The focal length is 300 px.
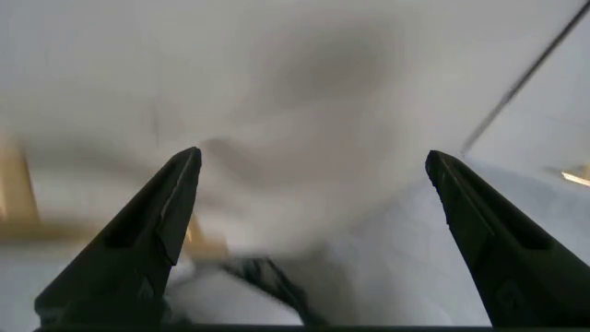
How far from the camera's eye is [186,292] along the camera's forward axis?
532mm

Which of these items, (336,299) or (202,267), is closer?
(202,267)

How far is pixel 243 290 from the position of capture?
50.1 centimetres

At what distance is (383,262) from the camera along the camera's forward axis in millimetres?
697

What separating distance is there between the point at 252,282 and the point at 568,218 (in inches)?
26.44

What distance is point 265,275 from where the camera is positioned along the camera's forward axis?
1.757 feet

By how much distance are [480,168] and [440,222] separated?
0.156 metres

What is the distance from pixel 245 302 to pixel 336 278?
283 mm

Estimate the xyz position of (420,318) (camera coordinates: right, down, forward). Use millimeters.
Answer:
(274, 331, 648)

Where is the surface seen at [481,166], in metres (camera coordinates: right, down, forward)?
(0.431, 0.003, 0.689)

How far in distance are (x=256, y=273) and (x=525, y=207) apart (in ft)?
1.984

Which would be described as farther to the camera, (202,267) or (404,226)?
(404,226)

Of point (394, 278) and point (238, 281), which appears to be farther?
point (394, 278)

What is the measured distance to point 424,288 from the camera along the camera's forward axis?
0.663 meters

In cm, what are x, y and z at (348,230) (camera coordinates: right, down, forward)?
(13.2, 15.8, 73.7)

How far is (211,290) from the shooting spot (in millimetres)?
518

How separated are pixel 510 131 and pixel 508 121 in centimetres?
3.1

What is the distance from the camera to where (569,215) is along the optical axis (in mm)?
638

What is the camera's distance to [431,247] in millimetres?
683

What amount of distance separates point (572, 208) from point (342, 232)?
491 mm

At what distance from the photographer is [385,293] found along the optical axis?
67.7cm
